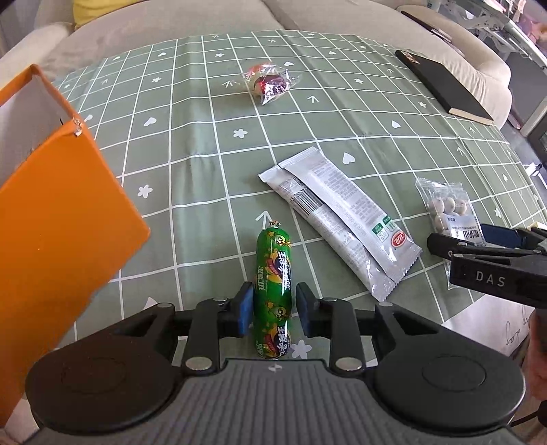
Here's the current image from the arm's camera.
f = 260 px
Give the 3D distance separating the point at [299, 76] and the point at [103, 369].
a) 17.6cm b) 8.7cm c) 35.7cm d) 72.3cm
c
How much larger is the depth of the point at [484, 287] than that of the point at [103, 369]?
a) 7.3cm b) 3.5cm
a
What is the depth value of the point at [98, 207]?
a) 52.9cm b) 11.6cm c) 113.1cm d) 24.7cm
b
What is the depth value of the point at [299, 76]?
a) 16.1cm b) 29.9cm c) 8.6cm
b
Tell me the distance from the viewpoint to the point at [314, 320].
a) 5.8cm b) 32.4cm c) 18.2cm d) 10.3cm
d
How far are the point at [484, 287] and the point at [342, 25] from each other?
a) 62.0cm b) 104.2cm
a
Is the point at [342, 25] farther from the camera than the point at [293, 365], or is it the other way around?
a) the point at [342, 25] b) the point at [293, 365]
a
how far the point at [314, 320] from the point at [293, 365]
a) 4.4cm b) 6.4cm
a
